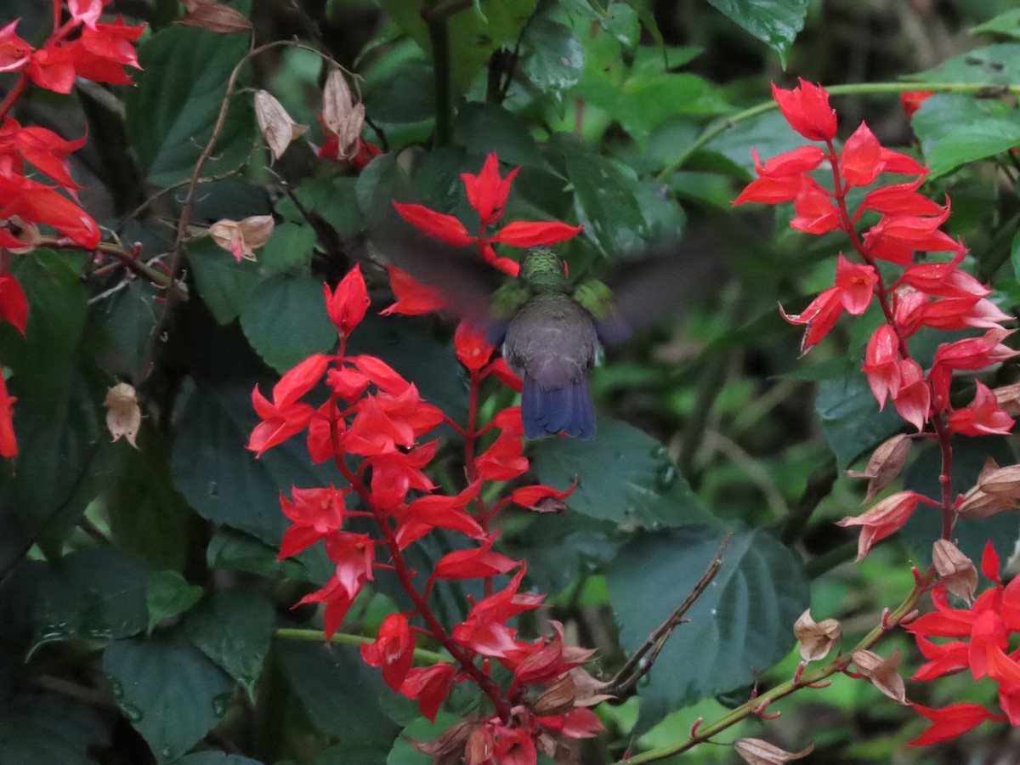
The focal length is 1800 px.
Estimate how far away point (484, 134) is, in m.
0.55
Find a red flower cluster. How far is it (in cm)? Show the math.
Pixel: (490, 213)
Edges: (393, 203), (577, 231)
Size in pixels = √((577 − 393)² + (231 − 203)²) = 186 px
Actual size ≈ 5.1 cm
Distance = focal length × actual size / size in pixels = 1800 × 5.1 / 186 = 49.4 cm
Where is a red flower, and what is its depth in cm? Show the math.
Pixel: (286, 405)
Edges: (254, 450), (321, 354)
Size in pixels = √((321 − 254)² + (450 − 354)²) = 117 px
Actual size ≈ 2.9 cm
Distance = focal length × actual size / size in pixels = 1800 × 2.9 / 117 = 44.6 cm
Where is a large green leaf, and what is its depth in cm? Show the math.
Pixel: (715, 618)
Edges: (623, 647), (802, 569)
Size in pixels = √((802 − 623)² + (647 − 569)²) = 195 px
Actual size ≈ 6.1 cm
Distance = focal length × actual size / size in pixels = 1800 × 6.1 / 195 = 56.3 cm
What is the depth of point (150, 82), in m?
0.57
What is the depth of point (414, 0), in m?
0.54
